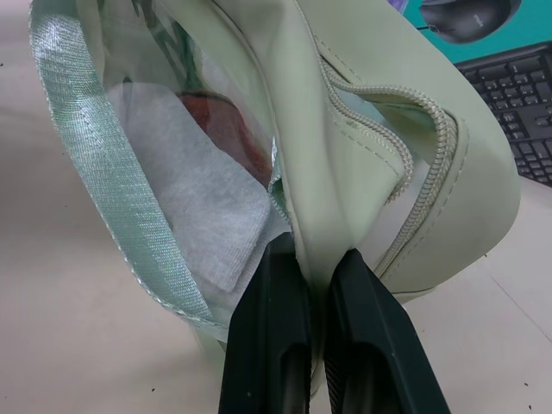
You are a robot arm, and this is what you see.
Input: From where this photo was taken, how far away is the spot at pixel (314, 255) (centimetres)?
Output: 6.9
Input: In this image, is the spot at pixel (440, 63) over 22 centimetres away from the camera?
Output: No.
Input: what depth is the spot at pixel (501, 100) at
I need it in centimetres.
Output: 32.2
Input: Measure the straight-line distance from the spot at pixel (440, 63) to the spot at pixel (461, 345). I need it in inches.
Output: 7.5
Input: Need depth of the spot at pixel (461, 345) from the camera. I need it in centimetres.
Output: 21.9
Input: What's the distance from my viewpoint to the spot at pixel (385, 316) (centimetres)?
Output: 6.3
